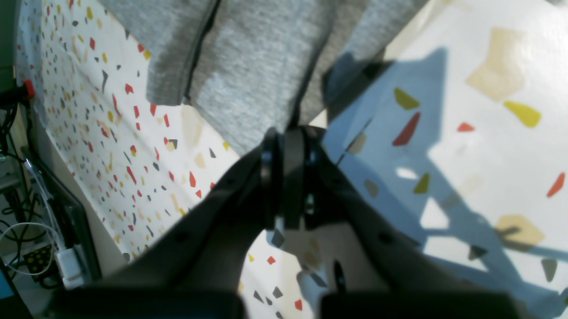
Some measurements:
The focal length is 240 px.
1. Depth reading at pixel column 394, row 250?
0.061 m
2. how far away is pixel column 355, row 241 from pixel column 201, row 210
0.045 m
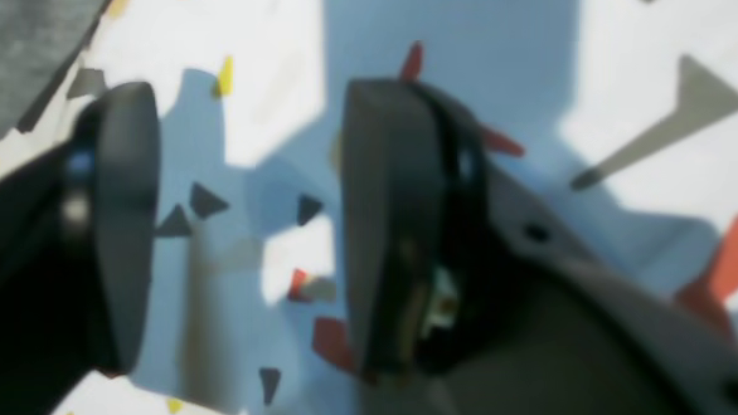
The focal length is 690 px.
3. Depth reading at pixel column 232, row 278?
0.134 m
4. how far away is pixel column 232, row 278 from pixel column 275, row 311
0.011 m
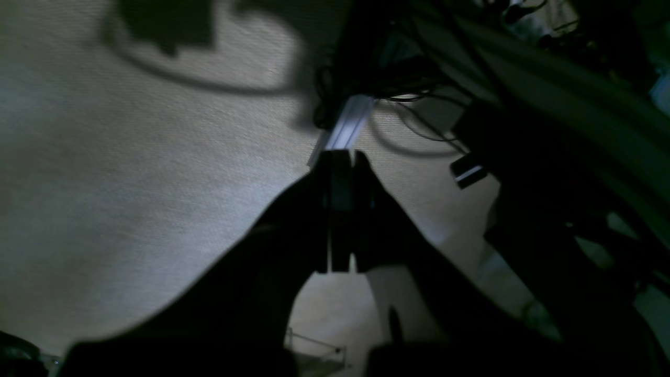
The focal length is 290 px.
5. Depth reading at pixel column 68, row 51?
0.374 m
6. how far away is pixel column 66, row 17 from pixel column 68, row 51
0.042 m
